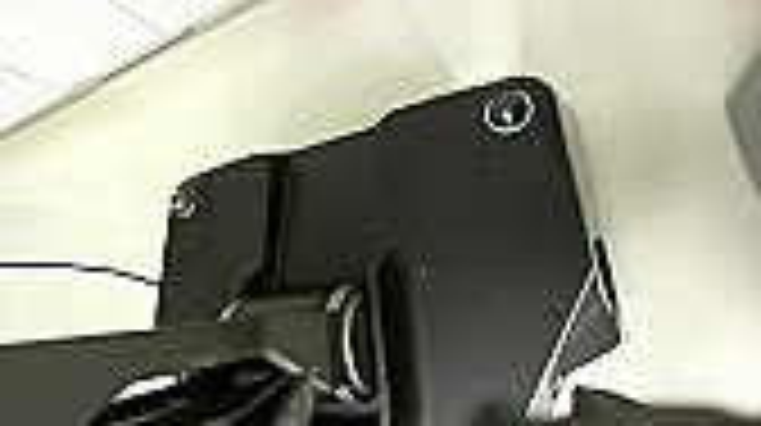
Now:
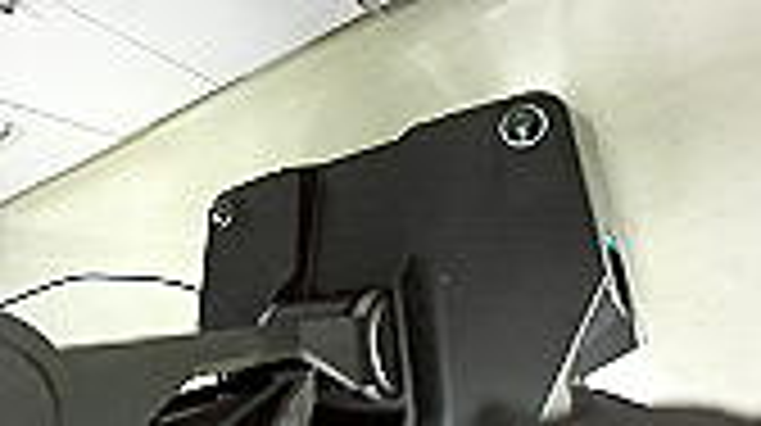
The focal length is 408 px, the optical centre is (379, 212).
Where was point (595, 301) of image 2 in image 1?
[582, 296]
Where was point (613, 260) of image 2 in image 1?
[599, 254]
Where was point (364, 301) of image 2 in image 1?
[337, 295]
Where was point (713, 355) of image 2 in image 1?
[692, 352]
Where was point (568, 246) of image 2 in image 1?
[554, 239]
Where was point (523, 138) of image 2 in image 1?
[508, 124]
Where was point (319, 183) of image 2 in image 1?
[291, 171]
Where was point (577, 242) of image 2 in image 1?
[564, 234]
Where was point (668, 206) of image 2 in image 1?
[649, 200]
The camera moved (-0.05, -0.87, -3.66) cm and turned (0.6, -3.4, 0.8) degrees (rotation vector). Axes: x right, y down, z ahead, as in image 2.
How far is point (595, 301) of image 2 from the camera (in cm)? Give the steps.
In image 1: (582, 296)
Lens distortion: small
With the camera's turn undone = (582, 296) rotated by (-0.6, 3.4, -0.8) degrees = (615, 300)
Shift in x = 615 - 595 = 20 px
Pixels from centre = 615 - 379 = 236 px
Depth = (focal length * move right - pixels from centre * move ahead) / shift = (408 * (-0.05) - 236 * (-3.66)) / 20 = (-20.4 - (-863.76)) / 20 = 843.36 / 20 = 42.2 cm
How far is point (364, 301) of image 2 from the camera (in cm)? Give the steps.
In image 1: (337, 295)
Lens distortion: small
With the camera's turn undone = (337, 295) rotated by (-0.6, 3.4, -0.8) degrees = (362, 300)
Shift in x = 362 - 364 = -2 px, too small to triangulate
Depth ≈ 47.3 cm
